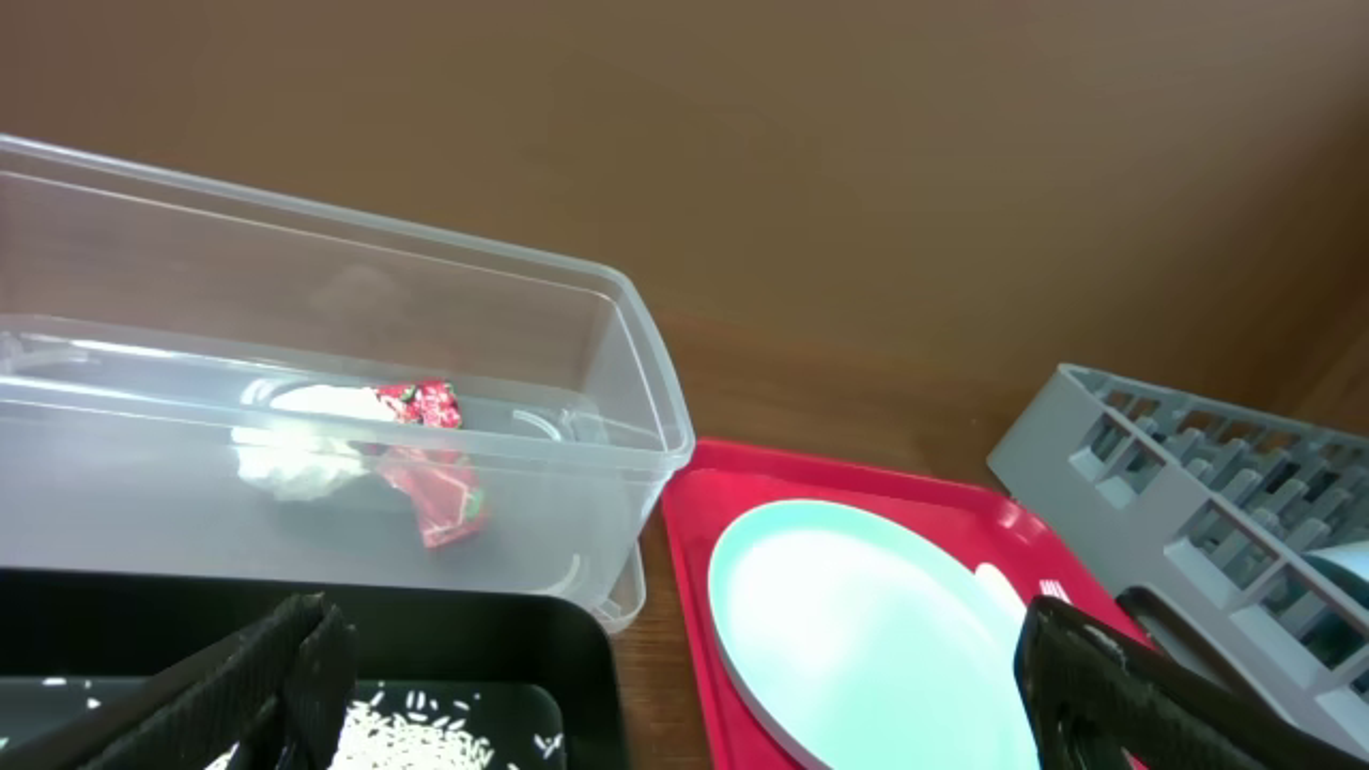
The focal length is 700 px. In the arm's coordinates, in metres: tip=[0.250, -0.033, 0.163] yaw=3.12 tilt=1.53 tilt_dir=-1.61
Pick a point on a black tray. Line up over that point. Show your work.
Black tray: at (505, 649)
Spot straight below the gripper: below the picture
Gap right in the picture ~ -0.021 m
Gap up in the picture ~ 0.118 m
Picture right, in the arm's axes = (cos(yaw), sin(yaw)) = (cos(3.12), sin(3.12)) = (-1.000, 0.022)
Picture up, in the arm's axes = (-sin(yaw), cos(yaw)) = (-0.022, -1.000)
Move = gap right * picture right + gap up * picture up = -0.021 * (-1.000, 0.022) + 0.118 * (-0.022, -1.000) = (0.018, -0.118) m
Goal = tip + move = (0.250, -0.033) + (0.018, -0.118) = (0.268, -0.151) m
Distance to move = sqrt(0.018**2 + (-0.118)**2) = 0.119 m
Lined up before the move (within 0.02 m)? 0.119 >= 0.02, so no
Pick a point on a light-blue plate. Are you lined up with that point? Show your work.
Light-blue plate: at (867, 638)
Spot straight below the gripper: below the picture
Gap right in the picture ~ 0.155 m
Gap up in the picture ~ 0.184 m
Picture right, in the arm's axes = (cos(yaw), sin(yaw)) = (cos(3.12), sin(3.12)) = (-1.000, 0.022)
Picture up, in the arm's axes = (-sin(yaw), cos(yaw)) = (-0.022, -1.000)
Move = gap right * picture right + gap up * picture up = 0.155 * (-1.000, 0.022) + 0.184 * (-0.022, -1.000) = (-0.159, -0.181) m
Goal = tip + move = (0.250, -0.033) + (-0.159, -0.181) = (0.091, -0.214) m
Distance to move = sqrt((-0.159)**2 + (-0.181)**2) = 0.241 m
Lined up (within 0.02 m)? 0.241 >= 0.02, so no
